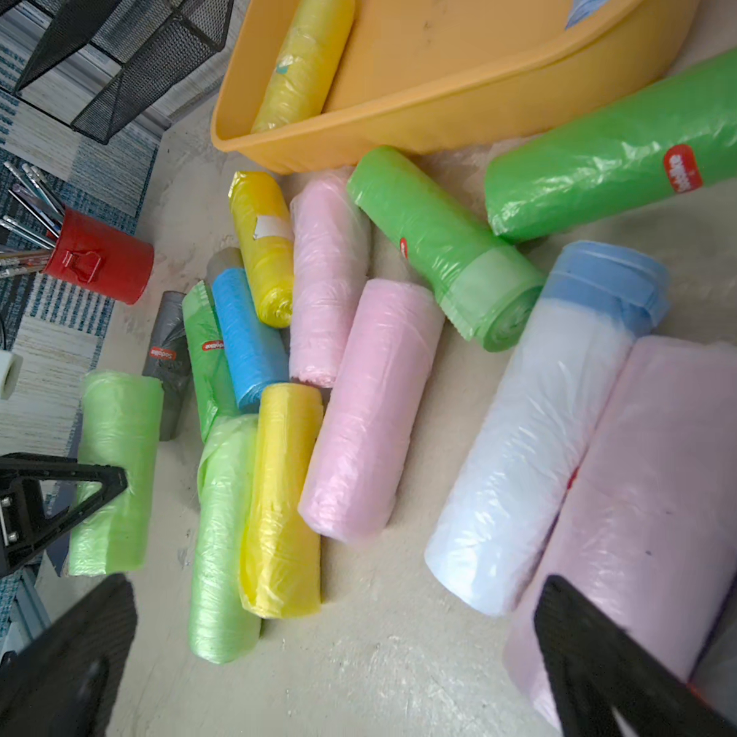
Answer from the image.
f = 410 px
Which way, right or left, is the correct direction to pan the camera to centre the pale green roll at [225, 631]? Left
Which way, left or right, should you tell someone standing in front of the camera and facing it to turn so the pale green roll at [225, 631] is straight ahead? Right
